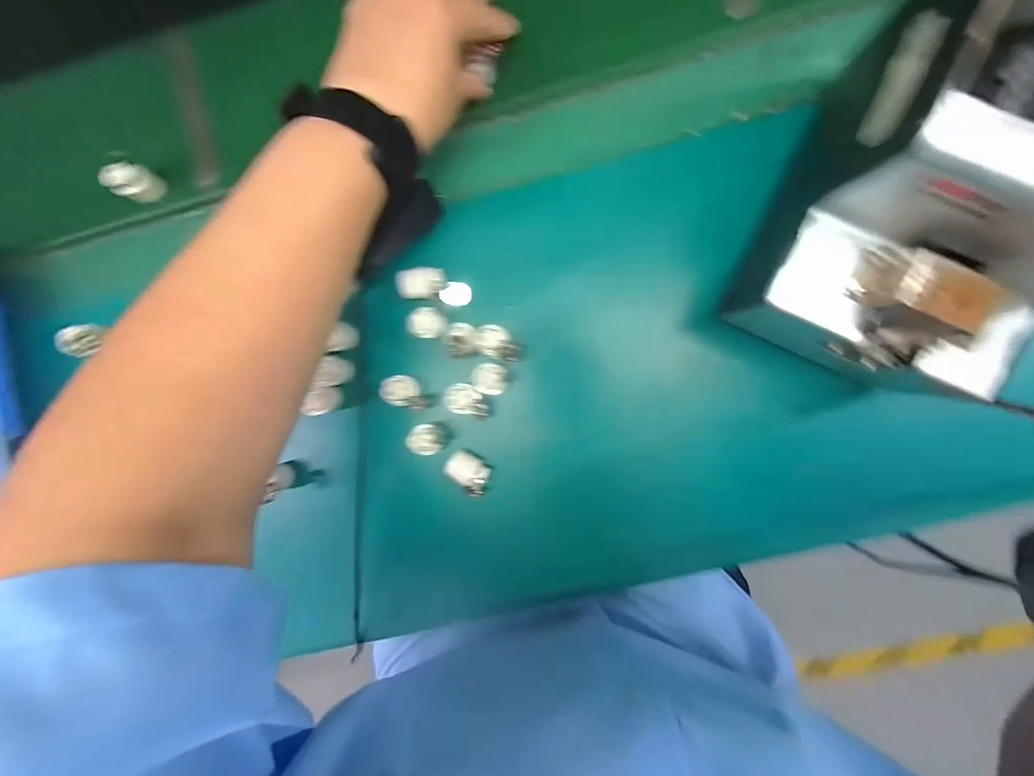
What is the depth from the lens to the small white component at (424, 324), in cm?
30.5
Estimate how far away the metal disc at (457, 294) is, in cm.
32.3
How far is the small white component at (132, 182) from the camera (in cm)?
33.5
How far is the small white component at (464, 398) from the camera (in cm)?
30.8
